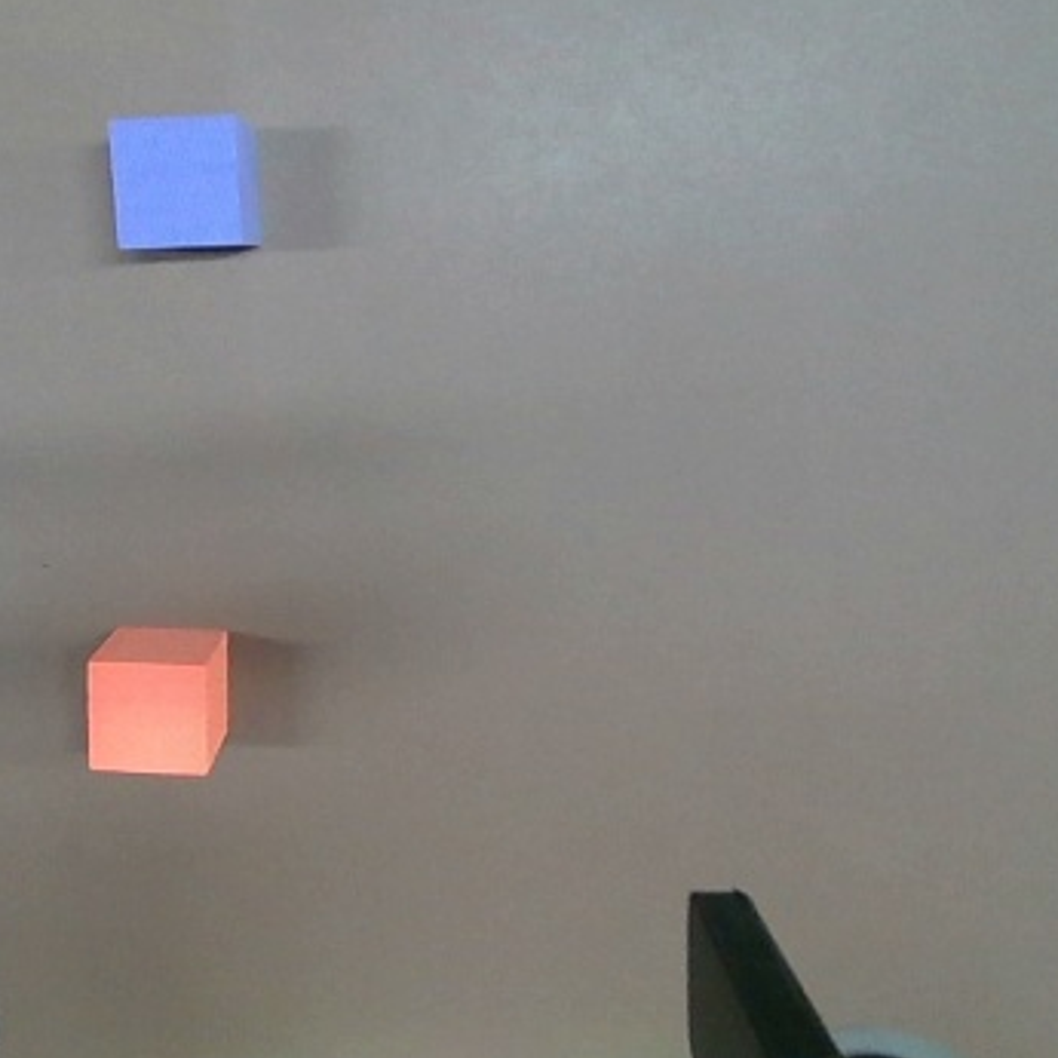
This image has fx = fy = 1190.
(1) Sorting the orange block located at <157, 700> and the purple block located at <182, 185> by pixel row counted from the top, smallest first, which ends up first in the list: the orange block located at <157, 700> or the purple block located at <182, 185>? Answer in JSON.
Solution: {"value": "the purple block"}
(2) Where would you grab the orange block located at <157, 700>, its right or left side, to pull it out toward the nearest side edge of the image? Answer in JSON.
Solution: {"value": "left"}
